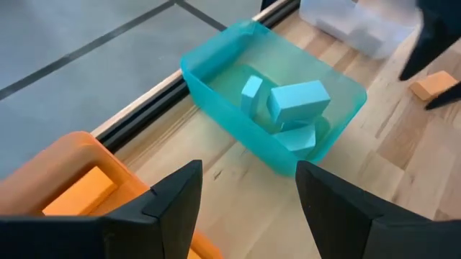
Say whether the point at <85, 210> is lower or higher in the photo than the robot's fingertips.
lower
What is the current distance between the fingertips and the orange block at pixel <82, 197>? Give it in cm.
~20 centimeters
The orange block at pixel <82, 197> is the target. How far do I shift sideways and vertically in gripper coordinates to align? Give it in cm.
left by 16 centimeters, down by 8 centimeters
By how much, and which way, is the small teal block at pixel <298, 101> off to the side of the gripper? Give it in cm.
right by 6 centimeters
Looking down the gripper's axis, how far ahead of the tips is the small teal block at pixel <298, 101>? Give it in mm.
~148 millimeters
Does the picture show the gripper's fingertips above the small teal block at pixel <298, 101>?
no
